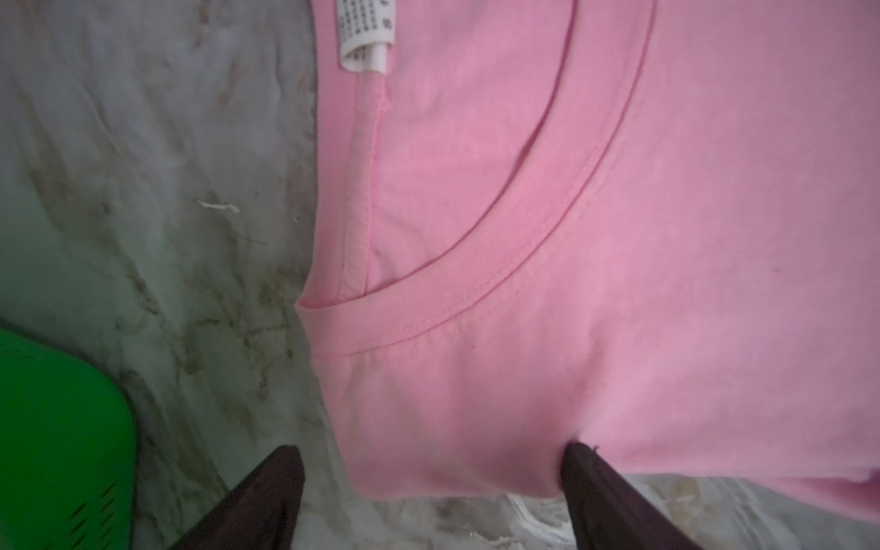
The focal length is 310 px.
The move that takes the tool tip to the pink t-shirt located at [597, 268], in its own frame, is 1.9 in right, 2.0 in up and 0.8 in forward.
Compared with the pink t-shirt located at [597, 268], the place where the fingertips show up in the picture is lower.
